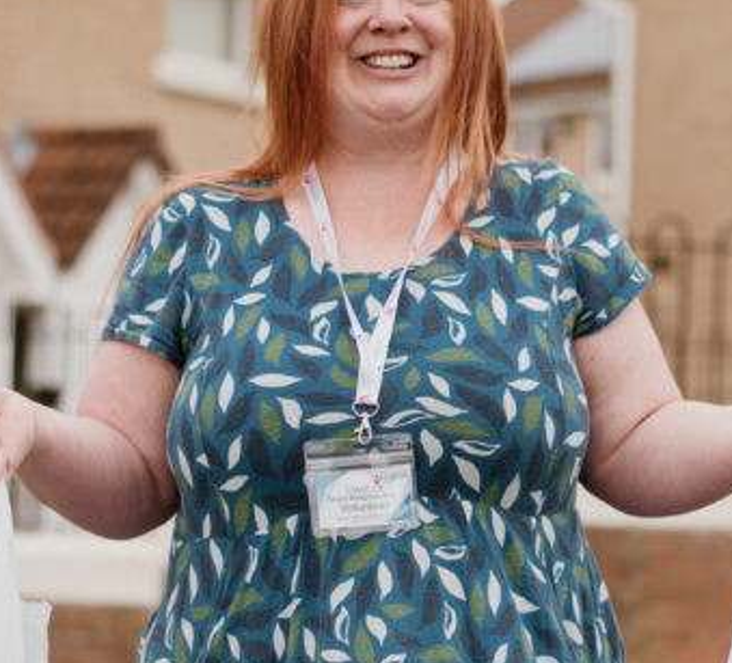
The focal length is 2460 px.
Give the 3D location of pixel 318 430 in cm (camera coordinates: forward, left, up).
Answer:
(293, 6, -12)

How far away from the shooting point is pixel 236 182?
3.21m

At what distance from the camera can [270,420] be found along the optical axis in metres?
2.95

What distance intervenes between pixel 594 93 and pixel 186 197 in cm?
3100

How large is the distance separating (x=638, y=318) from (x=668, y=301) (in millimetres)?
19470

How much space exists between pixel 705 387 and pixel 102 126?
5.02 metres

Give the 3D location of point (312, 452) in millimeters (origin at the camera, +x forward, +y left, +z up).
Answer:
(2932, 64, -144)

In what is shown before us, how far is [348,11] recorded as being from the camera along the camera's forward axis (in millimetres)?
3129

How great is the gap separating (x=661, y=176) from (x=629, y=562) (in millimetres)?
13458

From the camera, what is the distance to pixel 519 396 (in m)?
2.95

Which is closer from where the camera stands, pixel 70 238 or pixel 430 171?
pixel 430 171

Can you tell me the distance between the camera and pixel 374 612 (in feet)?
9.51

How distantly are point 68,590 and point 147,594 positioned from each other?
35 centimetres

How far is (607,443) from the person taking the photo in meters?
3.22

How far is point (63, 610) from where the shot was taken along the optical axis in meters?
10.7

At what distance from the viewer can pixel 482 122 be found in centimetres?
316

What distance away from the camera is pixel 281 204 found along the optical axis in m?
3.17

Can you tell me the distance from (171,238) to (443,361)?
1.48 ft

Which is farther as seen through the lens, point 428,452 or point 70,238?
point 70,238

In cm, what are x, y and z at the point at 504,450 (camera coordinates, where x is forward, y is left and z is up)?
(293, -16, -14)
